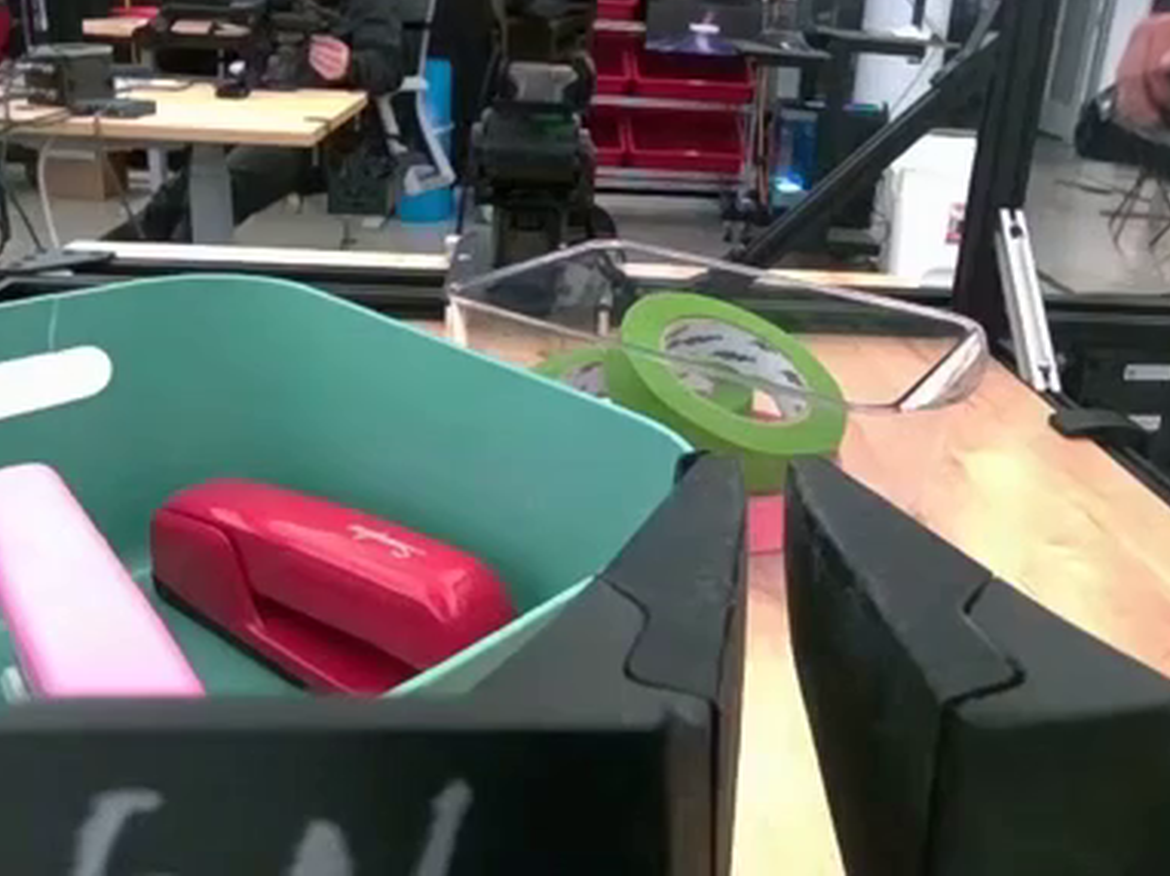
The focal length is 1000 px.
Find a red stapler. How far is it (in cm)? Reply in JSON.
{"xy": [347, 598], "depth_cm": 32.8}
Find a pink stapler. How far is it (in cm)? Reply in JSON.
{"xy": [96, 644], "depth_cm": 26.3}
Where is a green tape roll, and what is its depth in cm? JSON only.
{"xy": [687, 326], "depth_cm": 51.3}
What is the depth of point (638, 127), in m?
4.569
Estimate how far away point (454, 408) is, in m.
0.360
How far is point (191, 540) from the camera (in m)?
0.370
